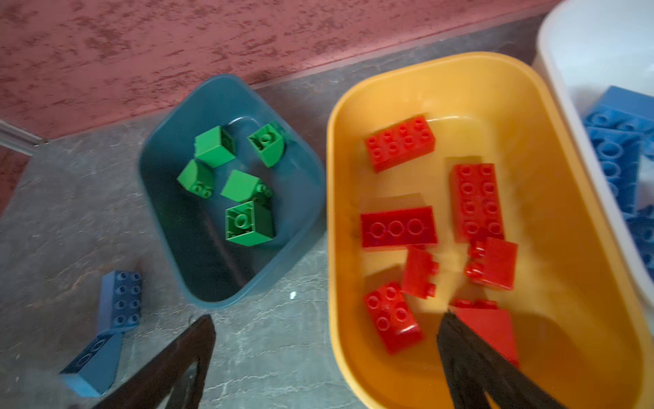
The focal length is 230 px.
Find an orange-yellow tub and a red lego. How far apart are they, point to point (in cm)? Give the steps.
Orange-yellow tub: pixel (482, 98), depth ≈ 21.2 cm
Red lego: pixel (405, 141), depth ≈ 22.9 cm
Gap in the image plane ≈ 7.4 cm
Depth gap = 22.9 - 21.2 = 1.7 cm
Straight-line distance = sqrt(gap in the image plane^2 + depth gap^2) = sqrt(7.4^2 + 1.7^2) = 7.6 cm
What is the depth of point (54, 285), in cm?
35.2
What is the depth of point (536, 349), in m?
0.165
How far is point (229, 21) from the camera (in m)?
0.300
